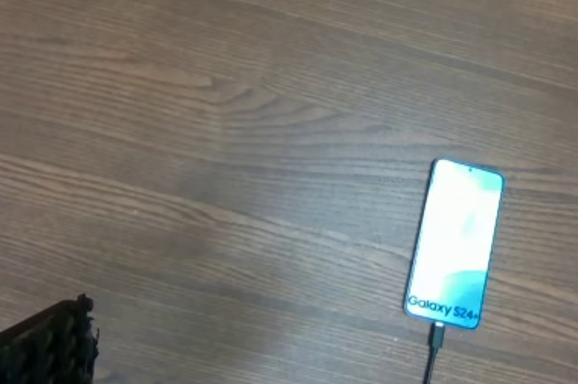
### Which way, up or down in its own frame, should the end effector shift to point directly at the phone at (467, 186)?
down

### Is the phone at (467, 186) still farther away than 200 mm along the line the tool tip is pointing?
yes

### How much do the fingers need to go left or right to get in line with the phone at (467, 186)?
right 137 mm

